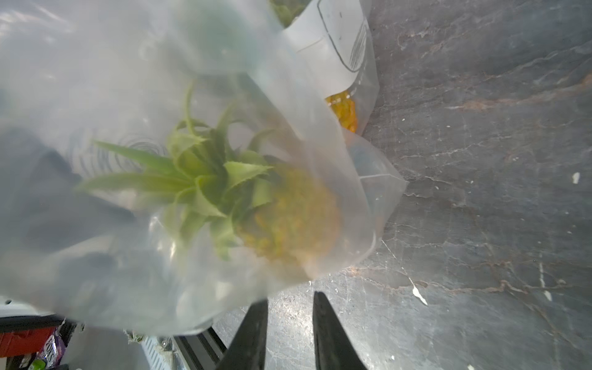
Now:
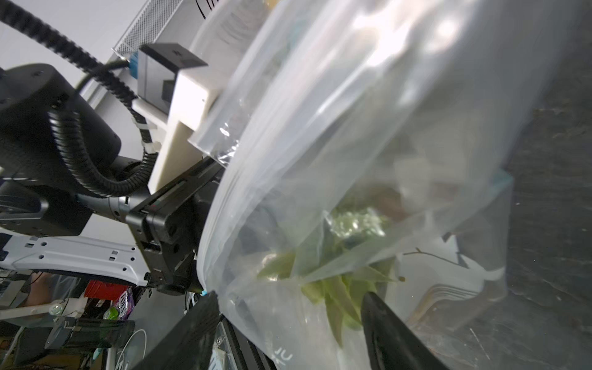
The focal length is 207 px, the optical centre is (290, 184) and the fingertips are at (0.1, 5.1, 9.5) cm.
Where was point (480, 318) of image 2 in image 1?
[386, 226]
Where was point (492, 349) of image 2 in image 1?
[396, 248]
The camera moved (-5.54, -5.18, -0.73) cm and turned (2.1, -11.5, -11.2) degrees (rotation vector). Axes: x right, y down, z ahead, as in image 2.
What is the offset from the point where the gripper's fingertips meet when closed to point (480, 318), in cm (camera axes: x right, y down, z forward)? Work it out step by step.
Same point in image 1: (386, 226)
Lens distortion: small, but non-square pixels can throw off triangulation
Depth ≈ 21.1 cm
Right of the camera ≈ 19.6 cm
Down from the camera ≈ 12.8 cm
Offset = (right, down, depth) − fingertips = (19.6, 12.8, 21.1) − (0.1, 5.1, 9.5) = (19.5, 7.7, 11.6) cm
If I closed now, would that point be between the fingertips? no
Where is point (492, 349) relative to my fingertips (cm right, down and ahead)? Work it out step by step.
Same point in image 1: (396, 248)
Lens distortion: small, but non-square pixels can throw off triangulation
Depth ≈ 19.7 cm
Right of the camera ≈ 19.3 cm
Down from the camera ≈ 14.8 cm
Offset = (right, down, depth) − fingertips = (19.3, 14.8, 19.7) − (0.1, 5.1, 9.5) = (19.2, 9.7, 10.2) cm
If I closed now, would that point be between the fingertips? no
